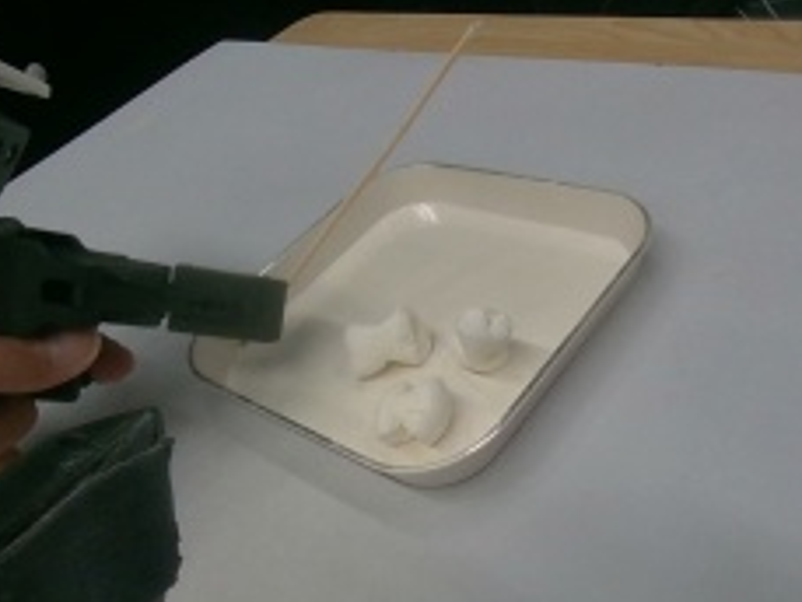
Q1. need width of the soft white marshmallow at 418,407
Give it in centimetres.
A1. About 2.7 centimetres.

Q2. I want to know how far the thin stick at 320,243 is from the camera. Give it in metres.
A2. About 0.346 metres.

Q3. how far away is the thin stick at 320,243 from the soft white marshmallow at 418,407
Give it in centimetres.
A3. About 12.7 centimetres.

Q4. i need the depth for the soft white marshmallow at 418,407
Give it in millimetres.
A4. About 256 millimetres.

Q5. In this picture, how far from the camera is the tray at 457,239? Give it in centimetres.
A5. About 33.9 centimetres.

